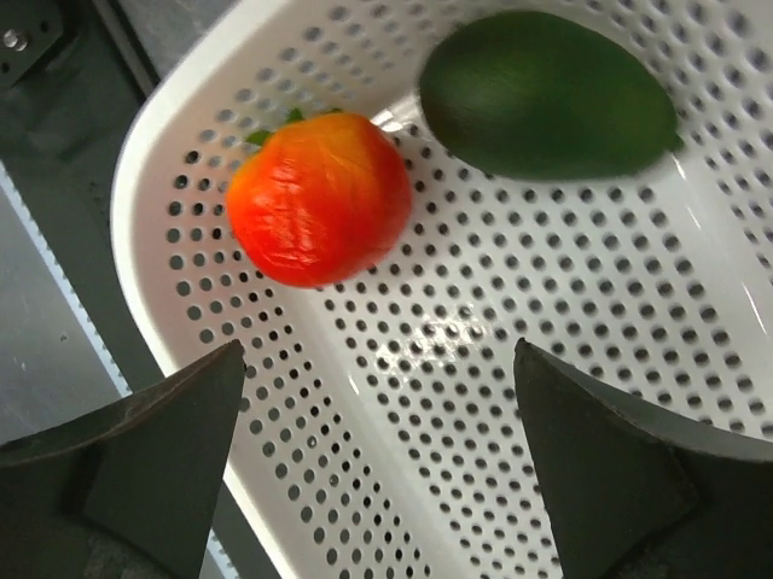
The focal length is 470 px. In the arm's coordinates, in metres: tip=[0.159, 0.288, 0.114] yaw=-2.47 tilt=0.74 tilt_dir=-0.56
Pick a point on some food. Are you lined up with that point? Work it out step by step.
Food: at (533, 97)
Spot straight below the gripper: (435, 299)
Error right in the image ≈ 0.043 m
Error up in the image ≈ 0.083 m
Image right, in the arm's axes = (cos(yaw), sin(yaw)) = (cos(-2.47), sin(-2.47)) = (-0.783, -0.622)
Image up, in the arm's axes = (-sin(yaw), cos(yaw)) = (0.622, -0.783)
Move = error right × image right + error up × image up = 0.043 × (-0.783, -0.622) + 0.083 × (0.622, -0.783) = (0.018, -0.092) m
New position = tip + move = (0.159, 0.288) + (0.018, -0.092) = (0.177, 0.196) m
Distance to move = √(0.018² + (-0.092)²) = 0.094 m
Lined up (within 0.02 m)? 0.094 ≥ 0.02, so no
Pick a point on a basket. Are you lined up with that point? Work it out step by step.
Basket: at (379, 463)
Spot straight below the gripper: (435, 299)
Error right in the image ≈ -0.029 m
Error up in the image ≈ -0.096 m
Image right, in the arm's axes = (cos(yaw), sin(yaw)) = (cos(-2.47), sin(-2.47)) = (-0.783, -0.622)
Image up, in the arm's axes = (-sin(yaw), cos(yaw)) = (0.622, -0.783)
Move = error right × image right + error up × image up = -0.029 × (-0.783, -0.622) + (-0.096) × (0.622, -0.783) = (-0.037, 0.093) m
New position = tip + move = (0.159, 0.288) + (-0.037, 0.093) = (0.122, 0.381) m
Distance to move = √((-0.037)² + 0.093²) = 0.100 m
Lined up (within 0.02 m)? 0.100 ≥ 0.02, so no
